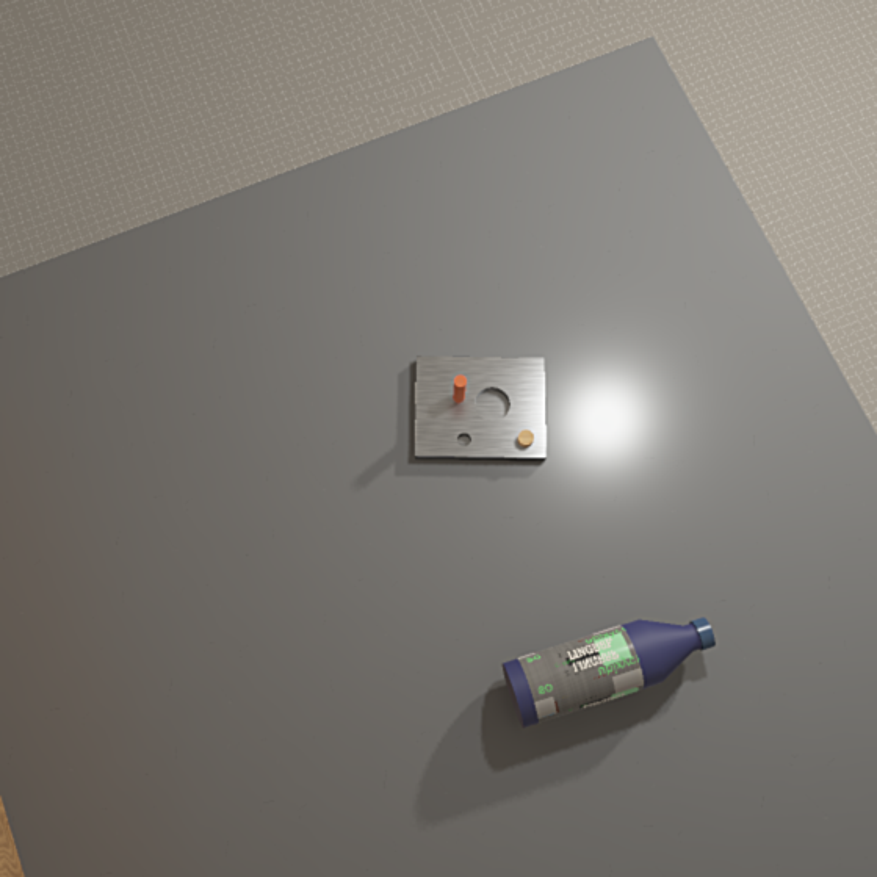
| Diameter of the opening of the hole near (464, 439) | 1.5cm |
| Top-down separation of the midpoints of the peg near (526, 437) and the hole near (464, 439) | 6.4cm |
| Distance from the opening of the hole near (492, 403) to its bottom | 1.3cm |
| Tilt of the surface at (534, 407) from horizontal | 0 deg |
